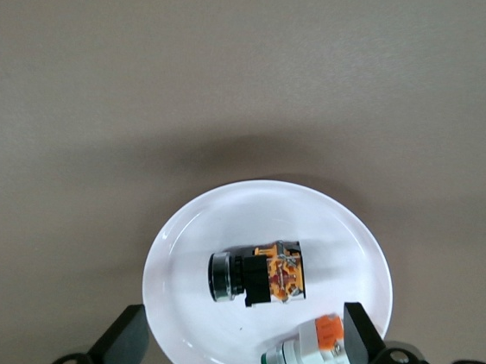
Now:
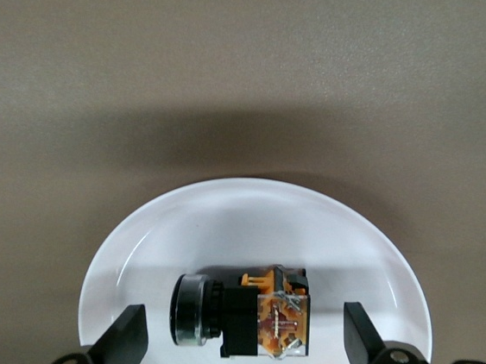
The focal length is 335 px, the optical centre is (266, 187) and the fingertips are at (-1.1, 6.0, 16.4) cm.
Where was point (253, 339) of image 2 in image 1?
[266, 291]
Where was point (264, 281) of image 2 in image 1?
[270, 251]
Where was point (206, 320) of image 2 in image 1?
[233, 281]
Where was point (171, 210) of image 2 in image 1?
[199, 210]
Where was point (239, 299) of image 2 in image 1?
[254, 264]
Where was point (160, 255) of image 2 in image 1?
[195, 242]
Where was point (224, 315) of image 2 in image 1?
[245, 274]
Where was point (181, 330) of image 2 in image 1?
[217, 290]
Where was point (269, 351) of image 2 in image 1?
[279, 298]
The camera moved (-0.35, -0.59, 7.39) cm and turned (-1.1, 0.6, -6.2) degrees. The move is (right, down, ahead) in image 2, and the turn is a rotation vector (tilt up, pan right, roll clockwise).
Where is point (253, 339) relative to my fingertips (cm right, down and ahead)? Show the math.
Match in image 1: (266, 291)
Lens distortion: small
Without the rotation = (266, 291) rotated by (1.1, -0.6, 6.2) degrees = (252, 283)
Disparity in y = 283 − 339 = -56 px
Pixels from centre = 283 − 187 = 96 px
Depth = (focal length × move down − pixels from centre × move ahead) ÷ disparity = (335 × (-0.59) − 96 × 7.39) ÷ (-56) = (-197.65 − 709.44) ÷ (-56) = -907.09 ÷ (-56) = 16.2 cm
Right of the camera = (x − centre x) × depth ÷ focal length = (253 − 266) × 16.2 ÷ 335 = -0.6 cm
Down from the camera = (y − centre y) × depth ÷ focal length = (339 − 187) × 16.2 ÷ 335 = 7.4 cm
Offset = (right, down, depth) − fingertips = (-0.6, 7.4, 16.2) − (-1.1, 6.0, 16.4) = (0.5, 1.4, -0.2) cm
Would the fingertips close on that exact spot? maybe
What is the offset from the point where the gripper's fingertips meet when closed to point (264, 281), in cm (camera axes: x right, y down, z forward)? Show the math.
Match in image 1: (270, 251)
Lens distortion: small
Without the rotation = (270, 251) rotated by (1.1, -0.6, 6.2) degrees = (260, 244)
Disparity in y = 244 − 281 = -37 px
Pixels from centre = 244 − 187 = 57 px
Depth = (focal length × move down − pixels from centre × move ahead) ÷ disparity = (335 × (-0.59) − 57 × 7.39) ÷ (-37) = (-197.65 − 421.23) ÷ (-37) = -618.88 ÷ (-37) = 16.7 cm
Right of the camera = (x − centre x) × depth ÷ focal length = (264 − 266) × 16.7 ÷ 335 = -0.1 cm
Down from the camera = (y − centre y) × depth ÷ focal length = (281 − 187) × 16.7 ÷ 335 = 4.7 cm
Offset = (right, down, depth) − fingertips = (-0.1, 4.7, 16.7) − (-1.1, 6.0, 16.4) = (1.0, -1.3, 0.3) cm
Would the fingertips close on that exact spot? maybe
